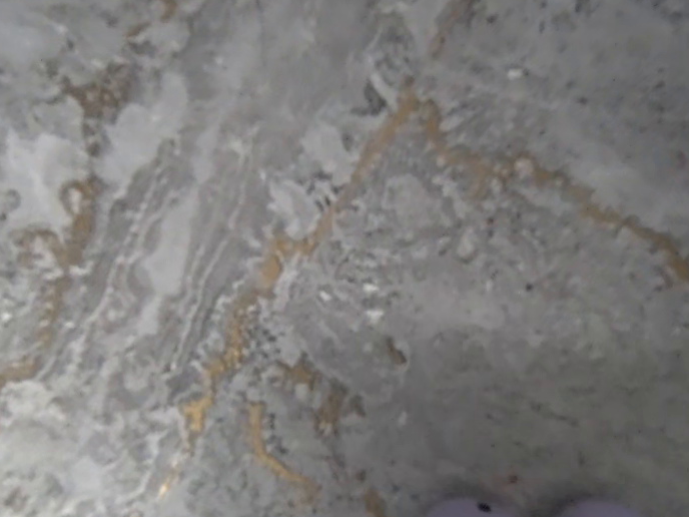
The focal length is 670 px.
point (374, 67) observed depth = 98 millimeters
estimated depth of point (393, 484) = 94 millimeters
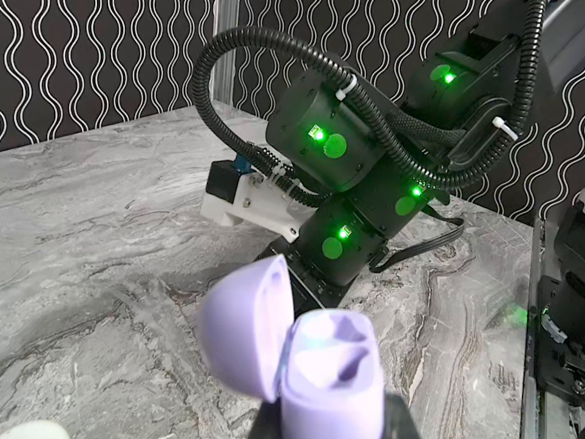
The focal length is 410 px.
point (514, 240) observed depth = 618 millimeters
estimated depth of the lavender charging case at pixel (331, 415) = 74 millimeters
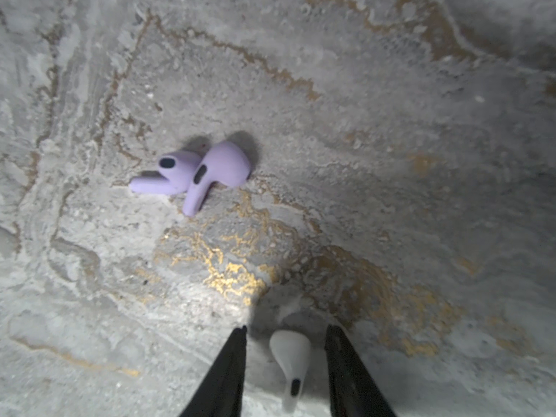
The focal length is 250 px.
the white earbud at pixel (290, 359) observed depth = 98 millimeters
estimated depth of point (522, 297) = 87 millimeters
